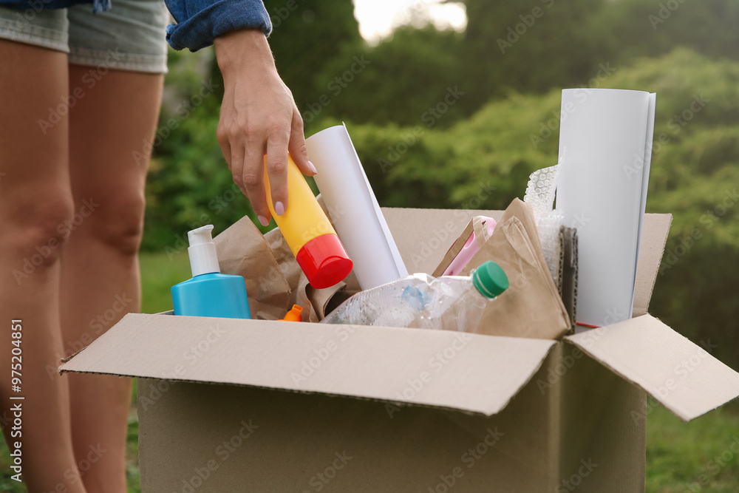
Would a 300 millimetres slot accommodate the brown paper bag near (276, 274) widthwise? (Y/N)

Y

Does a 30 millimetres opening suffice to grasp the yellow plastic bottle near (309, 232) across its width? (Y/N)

N

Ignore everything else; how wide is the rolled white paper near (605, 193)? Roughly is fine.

Roughly 76 millimetres.

